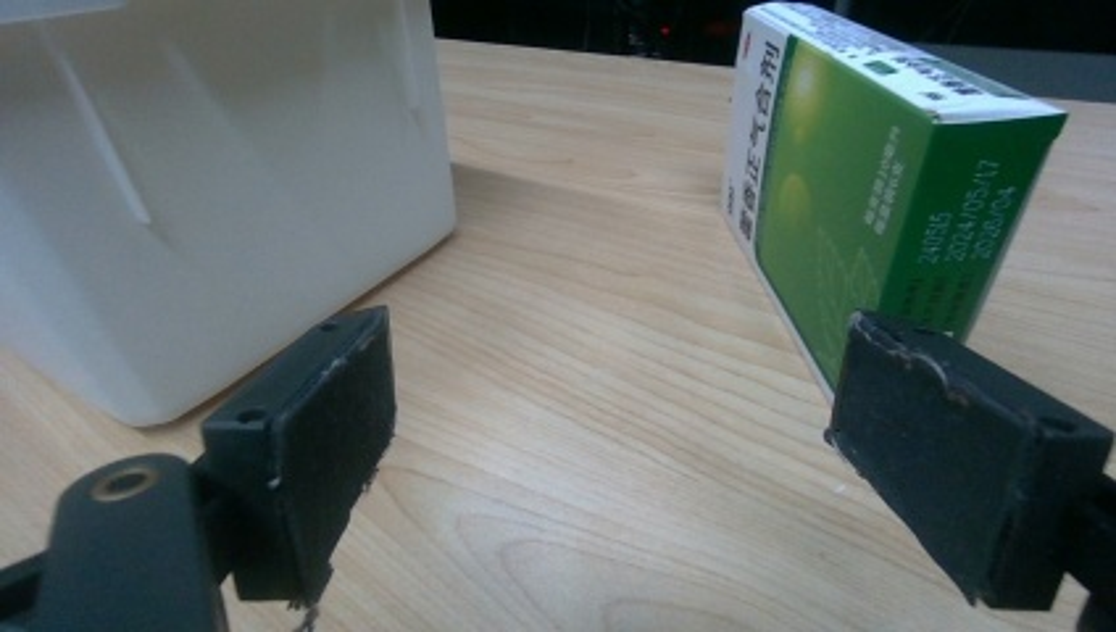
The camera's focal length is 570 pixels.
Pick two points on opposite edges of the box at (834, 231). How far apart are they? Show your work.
Actual size ≈ 9.3 cm
Endpoints: (792, 331), (913, 48)
Size in the image = √((913 - 792)² + (331 - 48)²) = 308 px
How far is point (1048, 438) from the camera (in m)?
0.060
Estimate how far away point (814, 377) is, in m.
0.190
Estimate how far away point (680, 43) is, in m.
1.922
